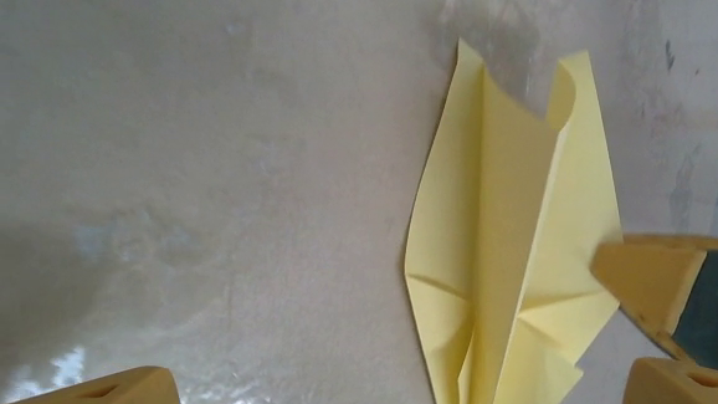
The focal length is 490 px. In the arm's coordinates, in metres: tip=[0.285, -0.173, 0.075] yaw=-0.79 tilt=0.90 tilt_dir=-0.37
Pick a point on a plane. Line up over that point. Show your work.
Plane: at (509, 284)
Where the gripper would land: (233, 311)
Error right in the image ≈ 0.093 m
Error up in the image ≈ -0.006 m (measured in the arm's xy plane; from this camera angle, the point appears above the landing spot)
Image right, in the arm's axes = (cos(yaw), sin(yaw)) = (cos(-0.79), sin(-0.79)) = (0.704, -0.710)
Image up, in the arm's axes = (-sin(yaw), cos(yaw)) = (0.710, 0.704)
Move = error right × image right + error up × image up = 0.093 × (0.704, -0.710) + (-0.006) × (0.710, 0.704) = (0.061, -0.070) m
Target = tip + move = (0.285, -0.173) + (0.061, -0.070) = (0.346, -0.243) m
Length of the move = √(0.061² + (-0.070)²) = 0.093 m
Lined up to begin with (within 0.02 m)? 0.093 ≥ 0.02, so no
